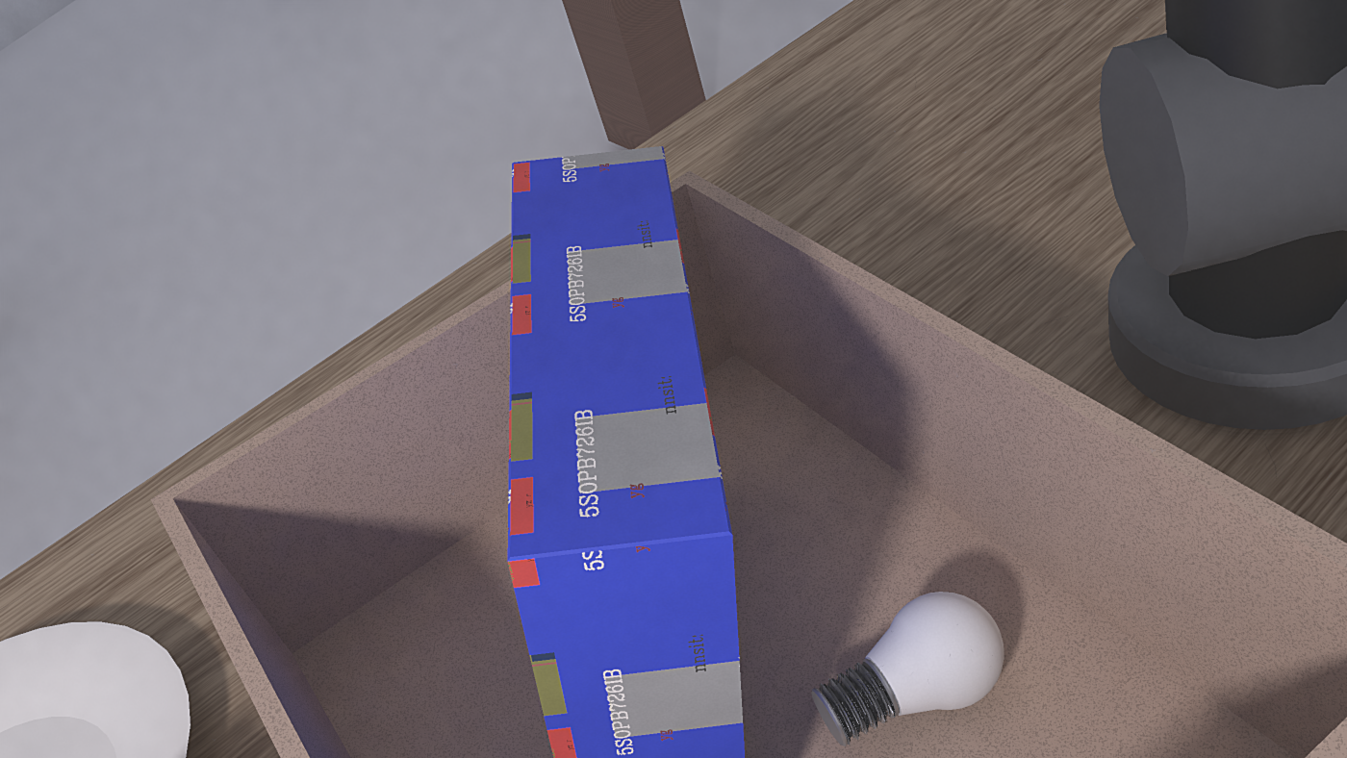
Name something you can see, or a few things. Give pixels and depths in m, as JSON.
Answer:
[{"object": "bulb", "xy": [917, 667], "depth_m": 0.476}]

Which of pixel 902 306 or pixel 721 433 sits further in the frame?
pixel 721 433

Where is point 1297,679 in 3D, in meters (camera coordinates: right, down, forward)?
(0.215, 0.104, 0.424)

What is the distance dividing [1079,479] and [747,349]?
9.63 inches

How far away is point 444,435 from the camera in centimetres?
60.7

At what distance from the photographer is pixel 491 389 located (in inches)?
24.03

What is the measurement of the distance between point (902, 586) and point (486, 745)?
0.649ft

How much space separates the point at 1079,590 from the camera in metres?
0.517

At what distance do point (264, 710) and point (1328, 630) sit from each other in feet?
1.180

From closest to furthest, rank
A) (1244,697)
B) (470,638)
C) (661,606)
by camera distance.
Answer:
(661,606) → (1244,697) → (470,638)

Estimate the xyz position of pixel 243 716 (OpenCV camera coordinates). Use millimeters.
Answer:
(-208, 163, 596)

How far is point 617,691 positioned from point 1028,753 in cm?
18.9

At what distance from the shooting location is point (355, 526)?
601mm

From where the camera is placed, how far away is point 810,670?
531 millimetres

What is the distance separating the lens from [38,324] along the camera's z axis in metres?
2.334

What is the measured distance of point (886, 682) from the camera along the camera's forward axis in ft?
1.570

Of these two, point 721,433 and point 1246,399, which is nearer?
point 1246,399

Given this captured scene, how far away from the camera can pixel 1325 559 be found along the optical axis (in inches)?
14.85
